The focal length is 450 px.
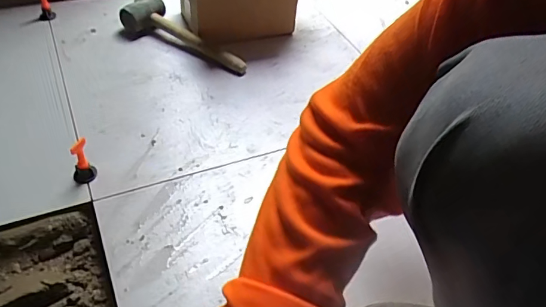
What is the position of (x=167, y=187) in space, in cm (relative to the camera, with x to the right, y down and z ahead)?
(-16.0, 5.1, 68.9)

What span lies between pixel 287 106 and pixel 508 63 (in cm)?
65.0

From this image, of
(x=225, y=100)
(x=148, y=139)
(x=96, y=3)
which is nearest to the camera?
(x=148, y=139)

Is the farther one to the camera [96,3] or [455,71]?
[96,3]

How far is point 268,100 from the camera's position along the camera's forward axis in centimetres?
84.5

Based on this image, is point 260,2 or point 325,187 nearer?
point 325,187

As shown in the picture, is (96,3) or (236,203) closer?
(236,203)

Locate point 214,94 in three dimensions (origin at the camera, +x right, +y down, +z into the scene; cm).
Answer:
(-10.9, -10.9, 84.7)

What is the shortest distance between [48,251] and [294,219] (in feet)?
1.57

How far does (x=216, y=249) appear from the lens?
622 mm

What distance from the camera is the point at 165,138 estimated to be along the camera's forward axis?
760mm

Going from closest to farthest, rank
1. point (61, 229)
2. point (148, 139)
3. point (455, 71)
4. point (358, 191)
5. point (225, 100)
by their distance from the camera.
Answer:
point (455, 71) < point (358, 191) < point (61, 229) < point (148, 139) < point (225, 100)

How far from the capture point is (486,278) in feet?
0.72

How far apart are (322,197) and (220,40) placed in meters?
0.76

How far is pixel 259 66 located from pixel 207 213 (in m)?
0.39

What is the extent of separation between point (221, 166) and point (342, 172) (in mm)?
442

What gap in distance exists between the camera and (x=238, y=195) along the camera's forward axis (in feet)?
2.25

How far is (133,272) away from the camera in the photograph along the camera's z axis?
1.944ft

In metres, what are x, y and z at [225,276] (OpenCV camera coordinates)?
(-0.062, 0.162, 0.597)

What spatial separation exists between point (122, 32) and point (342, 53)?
0.48 m

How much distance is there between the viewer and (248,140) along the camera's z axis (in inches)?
30.35

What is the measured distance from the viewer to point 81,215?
2.163 feet

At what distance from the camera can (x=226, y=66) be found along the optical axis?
89.0cm
